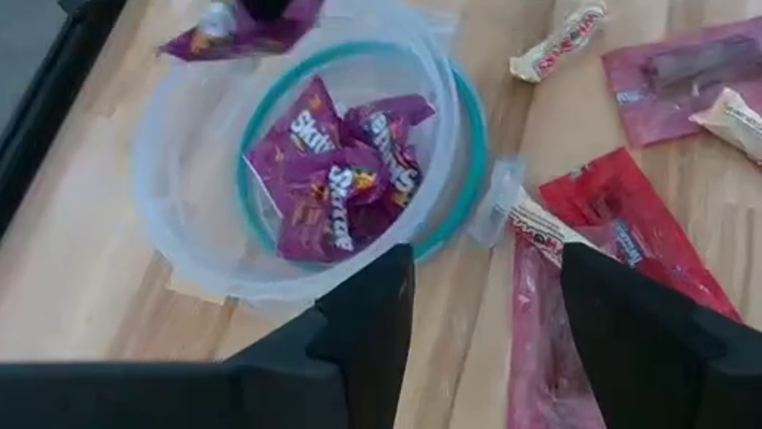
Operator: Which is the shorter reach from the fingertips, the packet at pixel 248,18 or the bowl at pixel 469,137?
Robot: the packet
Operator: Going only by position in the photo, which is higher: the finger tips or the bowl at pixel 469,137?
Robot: the bowl at pixel 469,137
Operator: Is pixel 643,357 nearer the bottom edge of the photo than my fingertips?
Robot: yes
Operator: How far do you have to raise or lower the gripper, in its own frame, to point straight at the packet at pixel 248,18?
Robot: up by 5.3 cm
